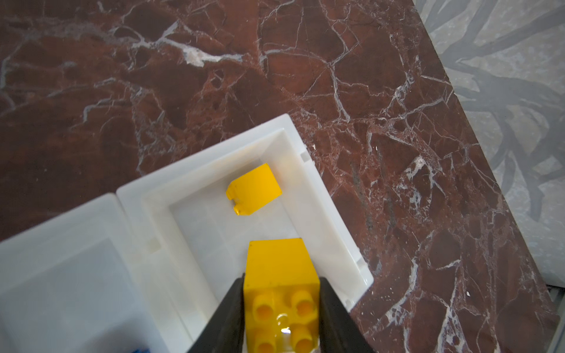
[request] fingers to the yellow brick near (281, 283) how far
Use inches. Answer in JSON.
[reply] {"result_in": 0.6}
